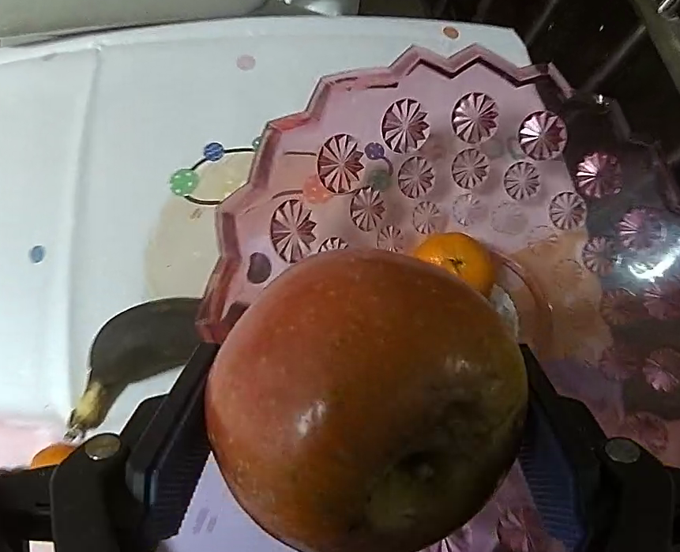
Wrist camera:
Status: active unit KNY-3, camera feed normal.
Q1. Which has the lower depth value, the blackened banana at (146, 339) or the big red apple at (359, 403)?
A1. the big red apple

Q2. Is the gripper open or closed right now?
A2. Partly open, around a fruit

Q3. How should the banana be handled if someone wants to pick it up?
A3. Lift it gently with a light grip, since its darkened skin suggests it may be soft and easily bruised.

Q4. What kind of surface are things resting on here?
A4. There is a white surface decorated with colourful dots, with a clear pink patterned dish on it.

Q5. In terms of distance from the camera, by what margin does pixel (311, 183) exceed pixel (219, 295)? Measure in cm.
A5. 4.1 cm

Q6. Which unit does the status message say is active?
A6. KNY-3

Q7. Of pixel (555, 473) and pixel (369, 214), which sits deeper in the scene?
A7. pixel (369, 214)

